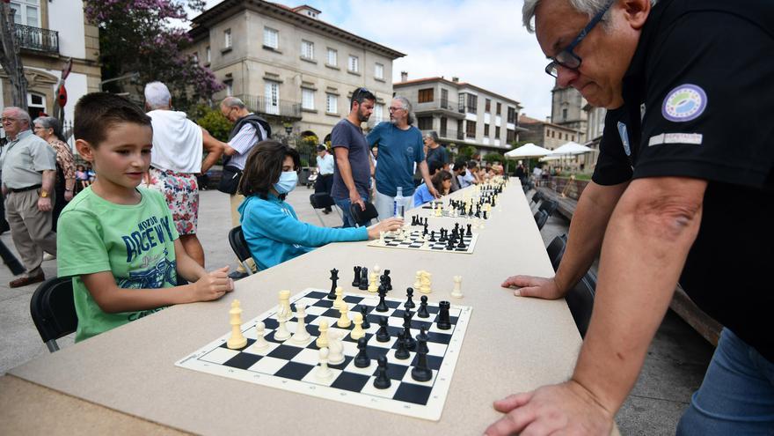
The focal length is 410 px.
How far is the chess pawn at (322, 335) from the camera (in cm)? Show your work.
Edges: (322, 319), (322, 348)
True size ≈ 7.3 cm
Size in the image = 348 - 319 = 29 px
Depth = focal length * true size / size in the image = 410 * 7.3 / 29 = 103.2 cm
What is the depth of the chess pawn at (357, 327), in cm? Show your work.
Edges: (359, 312), (355, 340)
True size ≈ 8.0 cm
Size in the image = sqrt((359 - 355)^2 + (340 - 312)^2) = 28 px
Depth = focal length * true size / size in the image = 410 * 8.0 / 28 = 117.1 cm
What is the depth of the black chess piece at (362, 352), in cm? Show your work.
Edges: (362, 337), (362, 368)
True size ≈ 7.6 cm
Size in the image = 368 - 337 = 31 px
Depth = focal length * true size / size in the image = 410 * 7.6 / 31 = 100.5 cm
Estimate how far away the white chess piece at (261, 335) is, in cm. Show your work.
Edges: (261, 321), (259, 350)
True size ≈ 7.9 cm
Size in the image = sqrt((261 - 259)^2 + (350 - 321)^2) = 29 px
Depth = focal length * true size / size in the image = 410 * 7.9 / 29 = 111.7 cm
